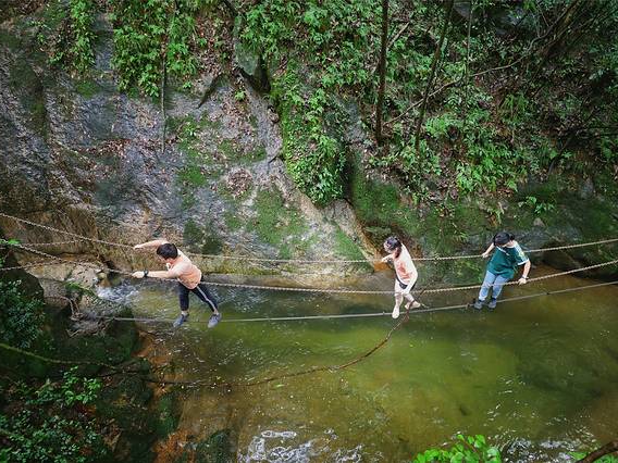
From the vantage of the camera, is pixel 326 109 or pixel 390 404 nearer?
pixel 390 404

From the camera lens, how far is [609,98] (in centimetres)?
882

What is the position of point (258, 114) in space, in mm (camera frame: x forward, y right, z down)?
(8672, -1159, -2699)

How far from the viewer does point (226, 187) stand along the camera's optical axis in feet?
27.1

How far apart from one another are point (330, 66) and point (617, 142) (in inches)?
277

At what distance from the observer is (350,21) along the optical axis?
8.75m

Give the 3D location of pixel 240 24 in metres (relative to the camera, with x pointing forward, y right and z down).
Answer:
(8.49, -1.53, -4.67)

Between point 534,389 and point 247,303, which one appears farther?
point 247,303

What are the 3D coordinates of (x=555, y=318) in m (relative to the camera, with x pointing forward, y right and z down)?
(7.14, 4.82, 1.71)

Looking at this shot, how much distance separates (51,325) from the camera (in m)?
5.22

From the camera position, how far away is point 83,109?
26.5ft

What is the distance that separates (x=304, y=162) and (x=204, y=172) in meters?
2.20

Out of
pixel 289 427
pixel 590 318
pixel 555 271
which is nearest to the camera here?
pixel 289 427

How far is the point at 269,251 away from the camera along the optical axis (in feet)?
26.5

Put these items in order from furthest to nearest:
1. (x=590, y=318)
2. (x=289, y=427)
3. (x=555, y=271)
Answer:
(x=555, y=271) → (x=590, y=318) → (x=289, y=427)

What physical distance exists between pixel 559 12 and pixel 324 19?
567 centimetres

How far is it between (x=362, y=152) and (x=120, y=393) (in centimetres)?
655

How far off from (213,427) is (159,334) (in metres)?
2.29

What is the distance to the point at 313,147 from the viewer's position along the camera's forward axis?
8181 mm

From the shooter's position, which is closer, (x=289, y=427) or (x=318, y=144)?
(x=289, y=427)

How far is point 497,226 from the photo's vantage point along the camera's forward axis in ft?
27.5

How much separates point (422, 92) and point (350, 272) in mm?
4837

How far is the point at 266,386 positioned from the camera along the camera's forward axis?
5868 mm
